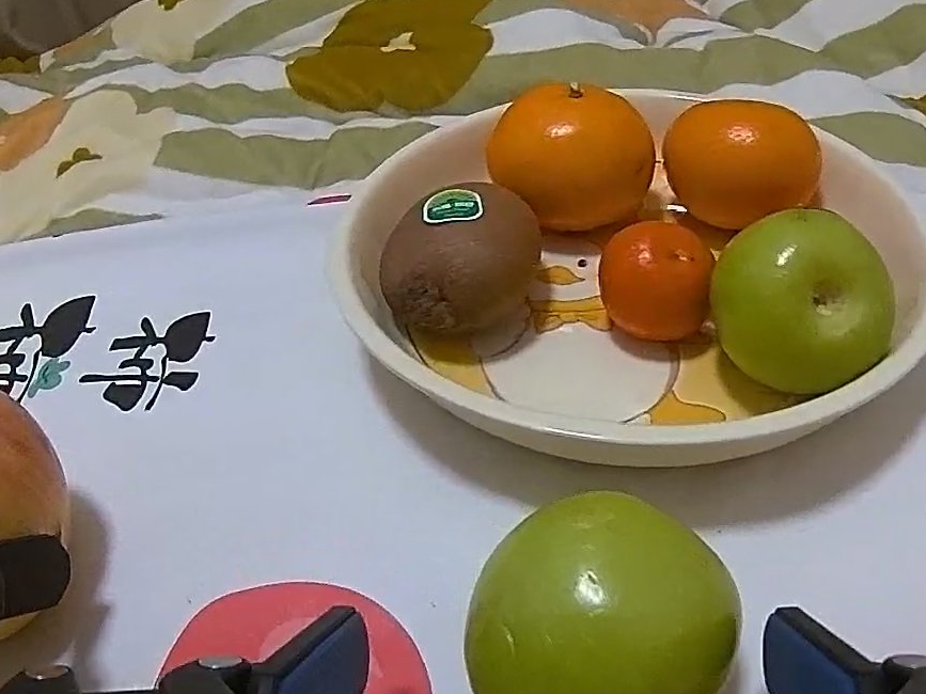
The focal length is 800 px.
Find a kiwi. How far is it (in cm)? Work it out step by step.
Pixel: (460, 272)
Opposite edges: (383, 247), (535, 277)
Size in pixels = √((535 - 383)² + (277 - 247)²) = 155 px
True size ≈ 4.7 cm
Depth = focal length · true size / size in pixels = 800 · 4.7 / 155 = 24.3 cm
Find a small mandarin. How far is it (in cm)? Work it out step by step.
Pixel: (658, 280)
Opposite edges: (648, 342), (663, 219)
Size in pixels = √((663 - 648)² + (342 - 219)²) = 124 px
True size ≈ 3.7 cm
Depth = focal length · true size / size in pixels = 800 · 3.7 / 124 = 23.9 cm
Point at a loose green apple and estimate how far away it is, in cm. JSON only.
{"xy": [602, 627], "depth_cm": 12.2}
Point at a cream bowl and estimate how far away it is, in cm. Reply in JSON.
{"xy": [912, 352], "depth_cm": 19.8}
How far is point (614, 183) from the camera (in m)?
0.265
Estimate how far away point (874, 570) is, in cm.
19.4
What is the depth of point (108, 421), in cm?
24.1
